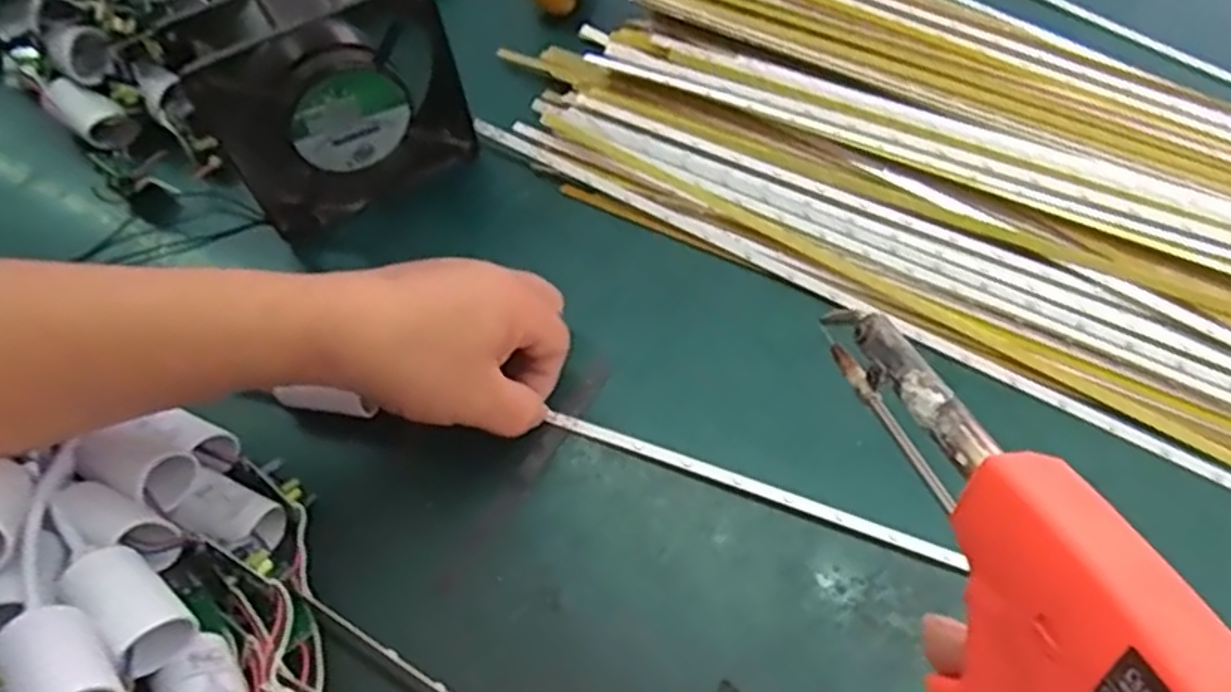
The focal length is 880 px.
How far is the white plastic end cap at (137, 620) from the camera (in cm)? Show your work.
Opposite edges: (73, 557), (162, 666)
Physical span ~ 5.1 cm
Span in the image = sqrt((162 - 73)**2 + (666 - 557)**2) = 141 px
Distance from the camera = focal length * physical span / span in the image = 880 * 5.1 / 141 = 31.8 cm
